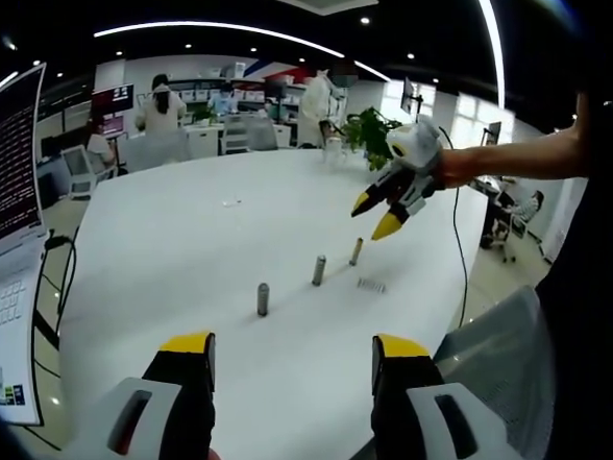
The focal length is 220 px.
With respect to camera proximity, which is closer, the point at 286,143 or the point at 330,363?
the point at 330,363

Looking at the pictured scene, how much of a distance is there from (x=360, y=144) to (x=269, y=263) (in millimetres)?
742

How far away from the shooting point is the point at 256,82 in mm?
4831

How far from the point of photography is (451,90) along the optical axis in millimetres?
3772

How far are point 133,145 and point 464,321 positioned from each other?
2.50m

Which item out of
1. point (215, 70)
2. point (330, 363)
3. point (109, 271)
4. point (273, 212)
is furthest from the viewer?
point (215, 70)

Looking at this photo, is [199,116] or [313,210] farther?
[199,116]

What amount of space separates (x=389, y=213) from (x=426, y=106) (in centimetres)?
603.6

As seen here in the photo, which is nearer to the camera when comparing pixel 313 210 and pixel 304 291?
pixel 304 291

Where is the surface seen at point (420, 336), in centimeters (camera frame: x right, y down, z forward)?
(18.2, 16.5, 28.5)

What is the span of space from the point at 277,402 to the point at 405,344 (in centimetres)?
18.7

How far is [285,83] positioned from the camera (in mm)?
3540

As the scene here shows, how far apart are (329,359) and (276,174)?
0.75m

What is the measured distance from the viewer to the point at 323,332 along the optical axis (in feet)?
0.93

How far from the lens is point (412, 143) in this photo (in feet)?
0.88

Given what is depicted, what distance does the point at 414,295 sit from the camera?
0.37m

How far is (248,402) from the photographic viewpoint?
7.23 inches

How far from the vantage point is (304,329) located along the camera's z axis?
0.29m

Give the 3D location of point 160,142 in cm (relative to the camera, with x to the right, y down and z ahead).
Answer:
(-87.2, -53.5, 104.0)

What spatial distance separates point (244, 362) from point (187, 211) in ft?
1.45

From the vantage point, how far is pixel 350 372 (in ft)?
0.76

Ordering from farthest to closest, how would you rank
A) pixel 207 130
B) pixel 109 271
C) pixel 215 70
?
pixel 215 70, pixel 207 130, pixel 109 271

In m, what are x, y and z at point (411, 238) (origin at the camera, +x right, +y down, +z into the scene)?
(0.286, 0.021, 0.556)
